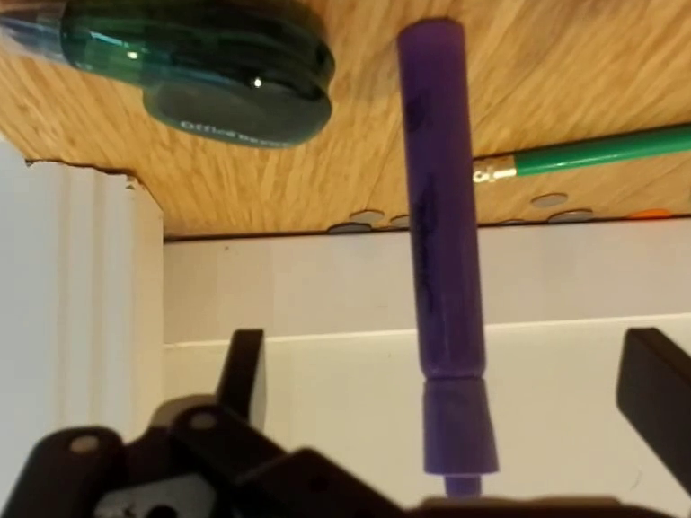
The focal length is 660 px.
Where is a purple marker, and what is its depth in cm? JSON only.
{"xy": [445, 198], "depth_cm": 16.2}
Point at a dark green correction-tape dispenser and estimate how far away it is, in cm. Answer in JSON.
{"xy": [227, 70], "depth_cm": 15.7}
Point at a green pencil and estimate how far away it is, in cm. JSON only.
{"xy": [632, 147], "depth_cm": 24.7}
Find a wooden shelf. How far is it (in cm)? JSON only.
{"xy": [603, 28], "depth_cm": 18.1}
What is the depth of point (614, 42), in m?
0.19
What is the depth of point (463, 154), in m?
0.17
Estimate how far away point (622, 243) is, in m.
0.36
